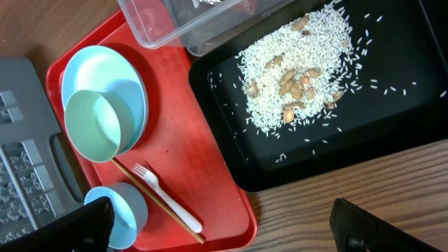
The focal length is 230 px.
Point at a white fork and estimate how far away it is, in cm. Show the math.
Location: (141, 171)
Edges: (134, 164), (201, 229)
Apparent size = √((201 - 134)² + (229 - 164)²) = 93 px
Real size ≈ 16.0 cm
Distance = focal length × real size / apparent size = 230 × 16.0 / 93 = 39.6 cm
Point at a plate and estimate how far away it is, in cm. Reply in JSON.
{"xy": [100, 72], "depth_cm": 38.4}
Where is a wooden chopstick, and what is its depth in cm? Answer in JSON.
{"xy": [166, 209], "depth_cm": 39.2}
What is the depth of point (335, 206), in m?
0.092
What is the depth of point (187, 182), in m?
0.373
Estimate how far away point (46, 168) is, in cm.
42.2
